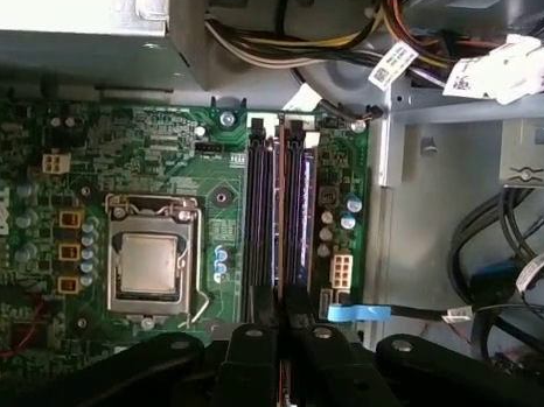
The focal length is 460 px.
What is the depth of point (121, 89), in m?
0.256
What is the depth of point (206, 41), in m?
0.241
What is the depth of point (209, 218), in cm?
25.7
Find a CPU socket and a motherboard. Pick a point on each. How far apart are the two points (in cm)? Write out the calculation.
CPU socket: at (154, 230), depth: about 25.2 cm
Motherboard: at (110, 225), depth: about 25.2 cm
Offset across the image: about 2.4 cm
Depth offset = 25.2 - 25.2 = 0.0 cm
Straight-line distance = sqrt(offset across the image^2 + depth offset^2) = sqrt(2.4^2 + 0.0^2) = 2.4 cm
